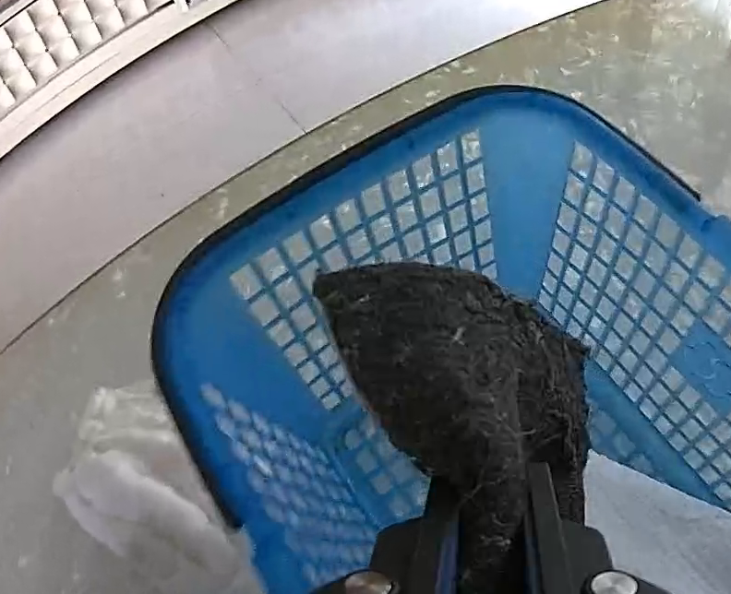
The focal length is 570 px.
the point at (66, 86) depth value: 1215 mm
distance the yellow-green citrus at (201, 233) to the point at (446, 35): can't see any yellow-green citrus
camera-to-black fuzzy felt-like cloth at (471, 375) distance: 109 mm
